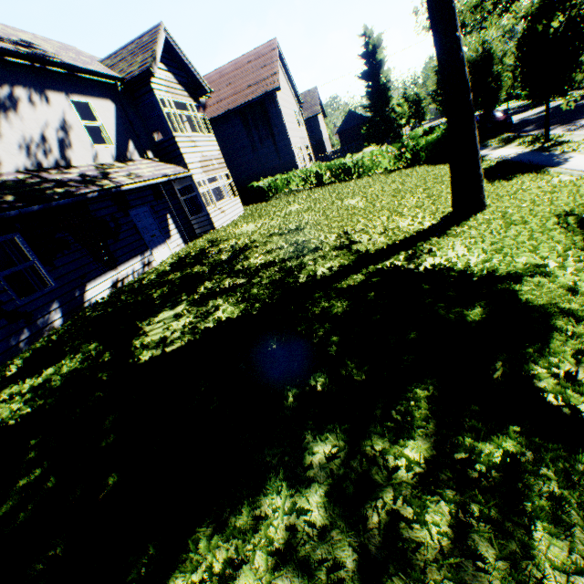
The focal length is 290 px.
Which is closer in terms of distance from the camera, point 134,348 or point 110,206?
point 134,348

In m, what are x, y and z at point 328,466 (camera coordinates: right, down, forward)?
(0.32, 1.51, 2.53)

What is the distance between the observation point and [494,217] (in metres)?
7.43

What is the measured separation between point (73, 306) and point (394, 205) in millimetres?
10932

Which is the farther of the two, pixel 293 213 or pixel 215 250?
pixel 293 213

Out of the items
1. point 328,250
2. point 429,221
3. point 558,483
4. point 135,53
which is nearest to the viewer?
point 558,483

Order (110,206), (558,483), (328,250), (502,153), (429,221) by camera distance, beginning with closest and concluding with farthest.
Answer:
(558,483) → (328,250) → (429,221) → (110,206) → (502,153)

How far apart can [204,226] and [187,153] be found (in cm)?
334

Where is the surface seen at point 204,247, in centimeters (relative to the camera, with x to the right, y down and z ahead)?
(-348, -177, 1166)

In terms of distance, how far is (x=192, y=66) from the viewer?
47.6 ft

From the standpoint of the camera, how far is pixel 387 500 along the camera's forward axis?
7.22 feet

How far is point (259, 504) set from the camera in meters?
2.33

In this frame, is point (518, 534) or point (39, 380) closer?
point (518, 534)

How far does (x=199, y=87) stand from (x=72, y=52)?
18.5 feet

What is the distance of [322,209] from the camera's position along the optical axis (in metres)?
12.9

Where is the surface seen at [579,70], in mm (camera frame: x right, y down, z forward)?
(11462, -8810, 11625)

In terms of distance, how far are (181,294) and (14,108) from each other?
275 inches

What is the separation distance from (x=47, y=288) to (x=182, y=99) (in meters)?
11.2

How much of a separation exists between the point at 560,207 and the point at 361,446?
26.6ft

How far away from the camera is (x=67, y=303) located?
8195 millimetres

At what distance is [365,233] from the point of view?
841 centimetres

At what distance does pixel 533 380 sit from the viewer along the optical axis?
9.41 feet

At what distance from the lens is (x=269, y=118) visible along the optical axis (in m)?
23.3
